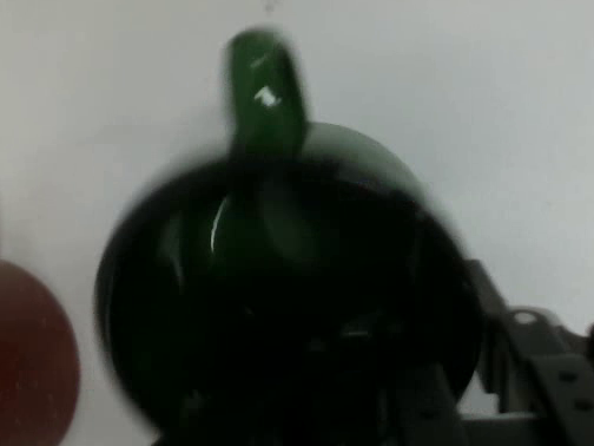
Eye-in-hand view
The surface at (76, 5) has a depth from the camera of 26.6 centimeters.
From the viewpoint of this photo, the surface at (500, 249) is 23.1 centimeters away.
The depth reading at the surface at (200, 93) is 25.5 centimeters.
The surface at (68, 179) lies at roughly 26.4 centimeters from the camera.
